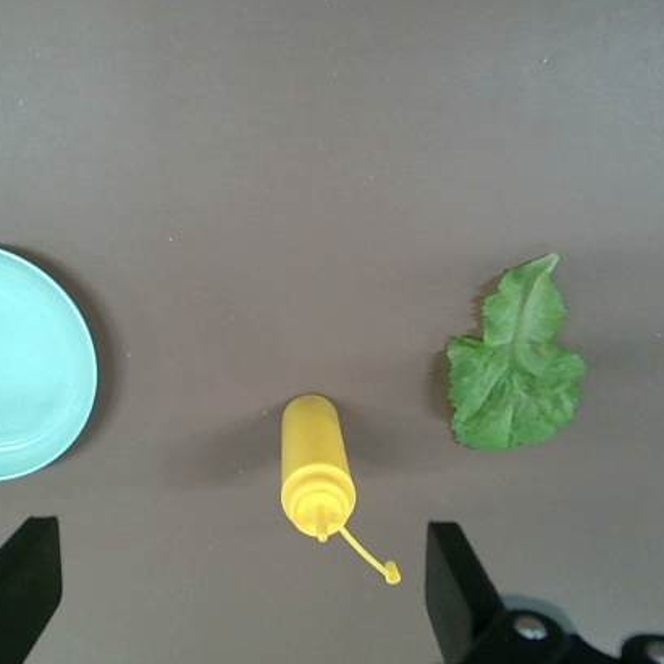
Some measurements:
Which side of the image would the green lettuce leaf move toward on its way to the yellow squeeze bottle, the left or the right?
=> Left.
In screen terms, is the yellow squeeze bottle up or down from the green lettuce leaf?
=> Down.
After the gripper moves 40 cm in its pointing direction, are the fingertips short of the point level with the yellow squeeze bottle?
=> No.
